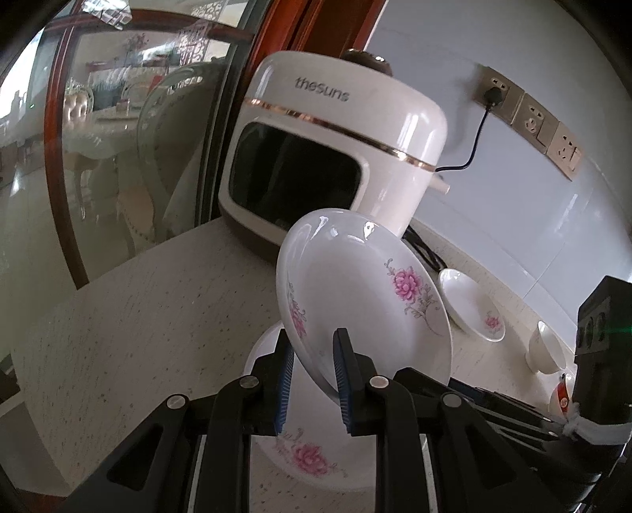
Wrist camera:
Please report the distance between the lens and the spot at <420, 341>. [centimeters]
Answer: 15.0 centimeters.
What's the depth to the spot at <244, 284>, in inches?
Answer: 8.9 inches.
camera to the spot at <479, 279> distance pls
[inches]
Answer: 16.0 inches.
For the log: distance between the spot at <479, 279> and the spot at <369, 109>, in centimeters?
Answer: 41.3 centimeters.
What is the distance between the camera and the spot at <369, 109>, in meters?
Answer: 0.144 meters.
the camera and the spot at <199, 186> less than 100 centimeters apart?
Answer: Yes.
